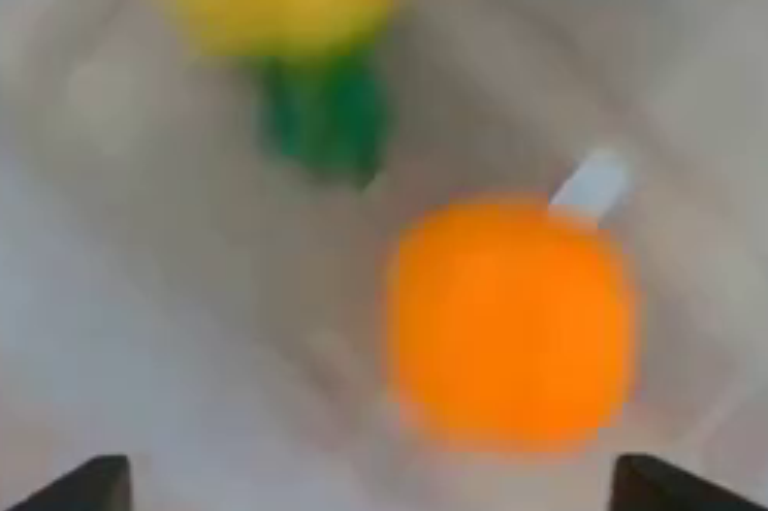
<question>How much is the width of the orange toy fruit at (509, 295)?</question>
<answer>approximately 5.0 centimeters</answer>
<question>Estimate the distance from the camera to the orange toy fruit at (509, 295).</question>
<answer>approximately 19.3 centimeters</answer>
